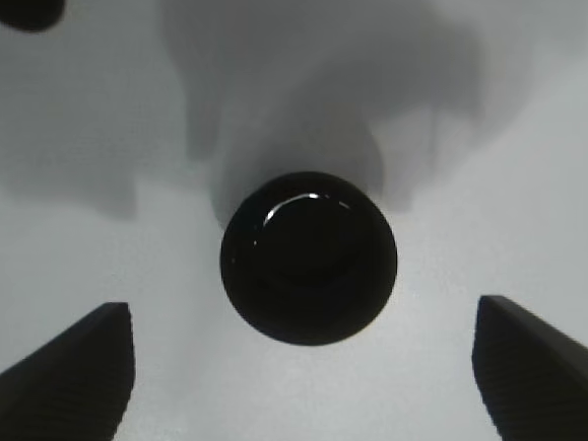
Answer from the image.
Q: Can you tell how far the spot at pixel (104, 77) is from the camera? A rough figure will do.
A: around 17 cm
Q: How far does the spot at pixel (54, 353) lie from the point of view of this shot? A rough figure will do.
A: around 9 cm
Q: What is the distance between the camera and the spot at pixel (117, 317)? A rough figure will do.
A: around 11 cm
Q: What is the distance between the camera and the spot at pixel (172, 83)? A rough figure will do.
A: around 17 cm
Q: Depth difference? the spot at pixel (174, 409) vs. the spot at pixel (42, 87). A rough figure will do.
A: around 4 cm
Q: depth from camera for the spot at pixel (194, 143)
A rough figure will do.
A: around 17 cm
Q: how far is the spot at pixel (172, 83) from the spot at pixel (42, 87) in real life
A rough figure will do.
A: around 4 cm
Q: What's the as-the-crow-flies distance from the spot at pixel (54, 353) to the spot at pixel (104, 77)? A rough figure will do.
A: around 10 cm
